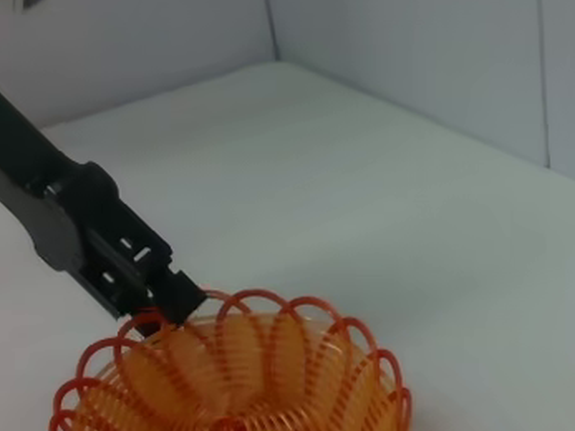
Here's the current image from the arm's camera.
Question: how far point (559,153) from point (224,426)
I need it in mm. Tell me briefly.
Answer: In the real scene, point (559,153) and point (224,426) are separated by 302 millimeters, point to point.

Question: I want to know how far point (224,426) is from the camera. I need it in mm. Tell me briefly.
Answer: From where the picture was taken, point (224,426) is about 456 millimeters away.

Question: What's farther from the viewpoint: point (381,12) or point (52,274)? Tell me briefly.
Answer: Between point (381,12) and point (52,274), the one lying at greater depth is point (381,12).

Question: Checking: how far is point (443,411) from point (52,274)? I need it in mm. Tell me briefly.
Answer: Measured point to point, point (443,411) and point (52,274) are 296 millimeters apart.

